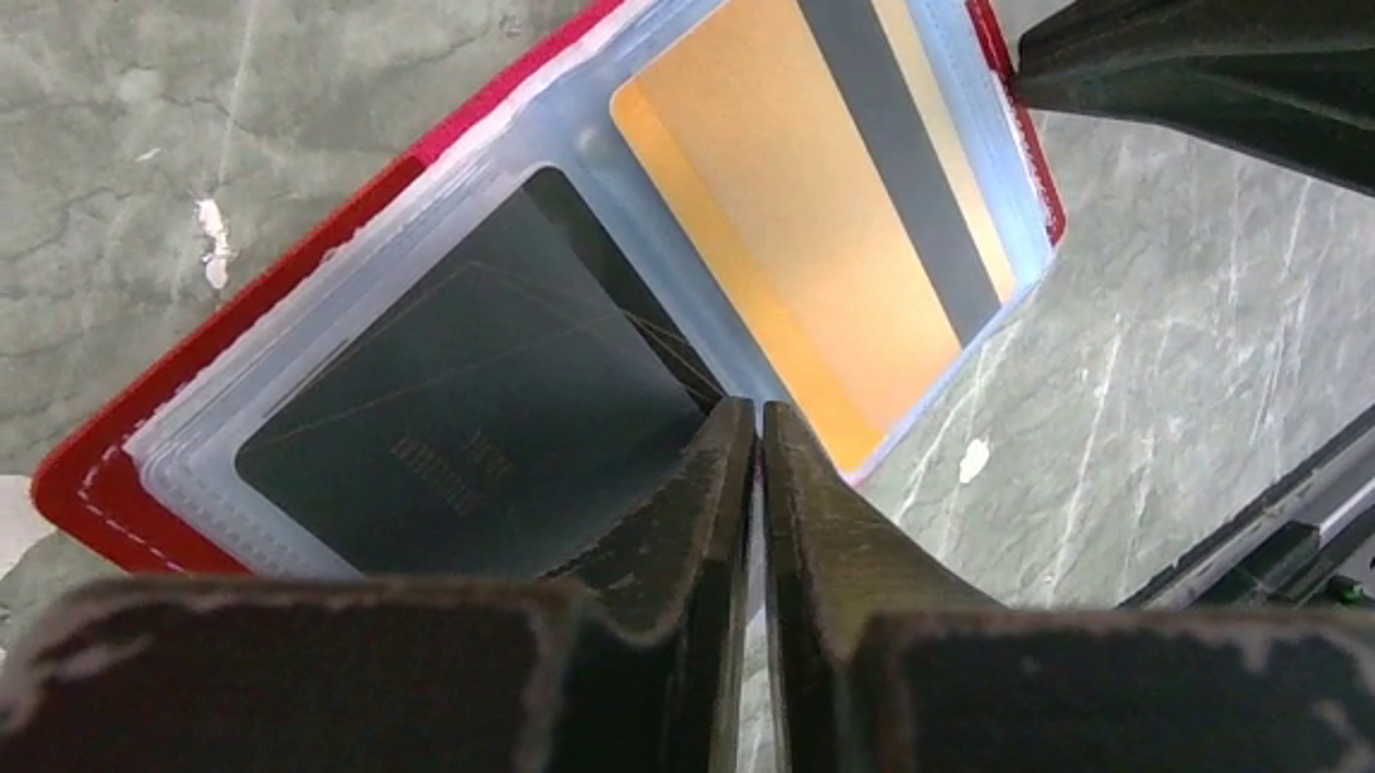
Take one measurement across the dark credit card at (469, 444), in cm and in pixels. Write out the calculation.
Physical size: about 5.3 cm
Edge pixels: (345, 558), (644, 285)
Size in the image = sqrt((644 - 345)^2 + (558 - 285)^2) = 405 px
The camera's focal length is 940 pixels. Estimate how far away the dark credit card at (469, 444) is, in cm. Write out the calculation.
Depth = focal length * physical size / size in the image = 940 * 5.3 / 405 = 12.3 cm
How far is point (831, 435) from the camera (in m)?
0.169
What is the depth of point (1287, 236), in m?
0.292
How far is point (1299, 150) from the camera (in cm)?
16.8
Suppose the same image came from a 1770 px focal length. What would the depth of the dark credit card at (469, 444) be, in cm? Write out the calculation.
Depth = focal length * physical size / size in the image = 1770 * 5.3 / 405 = 23.2 cm
